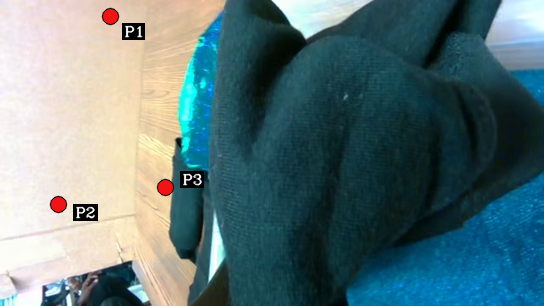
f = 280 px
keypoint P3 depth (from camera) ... 63 centimetres.
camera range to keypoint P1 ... 70 centimetres.
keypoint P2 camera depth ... 73 centimetres.
